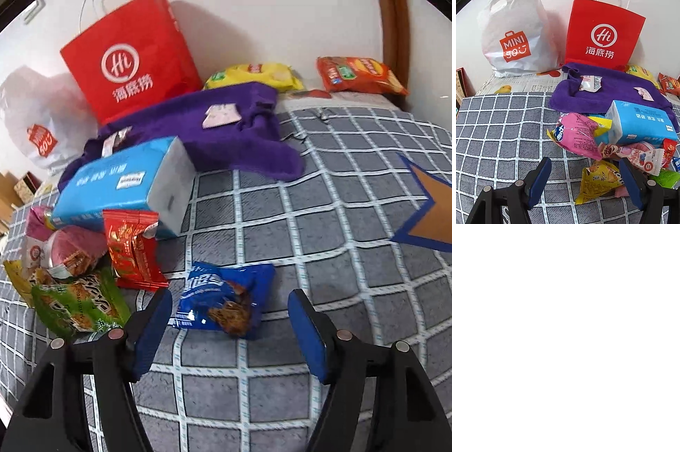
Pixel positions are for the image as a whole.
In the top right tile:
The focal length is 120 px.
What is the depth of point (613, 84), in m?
0.380
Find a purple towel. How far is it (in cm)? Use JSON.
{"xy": [613, 86], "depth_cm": 37.2}
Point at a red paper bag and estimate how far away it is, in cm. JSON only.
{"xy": [603, 33], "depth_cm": 28.7}
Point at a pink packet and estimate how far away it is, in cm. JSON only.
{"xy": [581, 135], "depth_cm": 16.8}
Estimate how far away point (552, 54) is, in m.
0.326
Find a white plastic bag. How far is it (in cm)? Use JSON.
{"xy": [513, 37], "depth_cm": 21.7}
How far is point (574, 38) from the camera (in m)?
0.296
